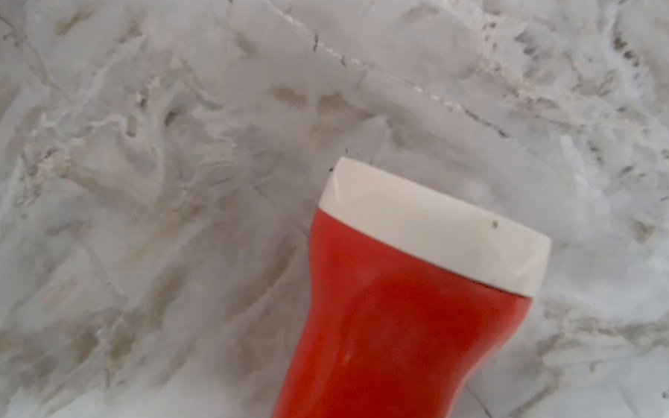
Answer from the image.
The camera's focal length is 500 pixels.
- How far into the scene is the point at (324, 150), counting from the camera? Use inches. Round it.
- 5 in.
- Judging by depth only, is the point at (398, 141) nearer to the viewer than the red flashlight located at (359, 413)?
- no
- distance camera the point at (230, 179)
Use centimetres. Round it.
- It's 14 cm away.
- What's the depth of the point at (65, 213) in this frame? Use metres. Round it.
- The camera is 0.14 m from the point at (65, 213).
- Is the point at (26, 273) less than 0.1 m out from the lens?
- no
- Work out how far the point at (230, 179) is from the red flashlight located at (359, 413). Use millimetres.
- That's roughly 68 mm.
